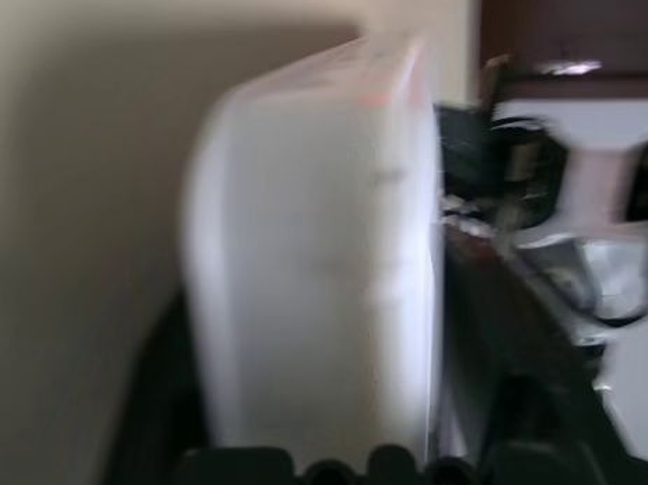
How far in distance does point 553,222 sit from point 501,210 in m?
0.026

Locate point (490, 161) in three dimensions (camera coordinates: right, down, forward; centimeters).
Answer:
(8.5, -4.1, 28.4)

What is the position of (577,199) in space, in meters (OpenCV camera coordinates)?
(0.127, -0.022, 0.282)

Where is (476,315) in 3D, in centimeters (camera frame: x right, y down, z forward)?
(2.4, 1.2, 9.0)

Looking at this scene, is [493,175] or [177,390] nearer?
[177,390]

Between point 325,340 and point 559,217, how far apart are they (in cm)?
23.9

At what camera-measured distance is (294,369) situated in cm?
7.9

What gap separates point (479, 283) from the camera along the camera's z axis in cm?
9.8

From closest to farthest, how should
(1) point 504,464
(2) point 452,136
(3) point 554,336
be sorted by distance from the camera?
(1) point 504,464 → (3) point 554,336 → (2) point 452,136

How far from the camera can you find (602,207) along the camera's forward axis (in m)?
0.277

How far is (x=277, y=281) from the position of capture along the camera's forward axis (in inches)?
3.06

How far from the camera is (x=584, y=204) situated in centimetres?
28.1

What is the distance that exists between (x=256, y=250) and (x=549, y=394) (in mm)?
45

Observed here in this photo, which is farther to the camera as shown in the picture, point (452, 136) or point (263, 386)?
point (452, 136)

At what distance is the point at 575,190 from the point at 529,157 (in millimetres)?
28

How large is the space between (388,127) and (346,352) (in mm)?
31

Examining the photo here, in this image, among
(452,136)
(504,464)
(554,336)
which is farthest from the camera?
(452,136)

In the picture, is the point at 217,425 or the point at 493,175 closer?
the point at 217,425

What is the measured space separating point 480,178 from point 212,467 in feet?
0.805

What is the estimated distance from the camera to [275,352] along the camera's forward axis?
0.261ft

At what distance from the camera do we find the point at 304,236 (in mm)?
76

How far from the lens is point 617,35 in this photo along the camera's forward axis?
1640 mm

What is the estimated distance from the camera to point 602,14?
1632 millimetres
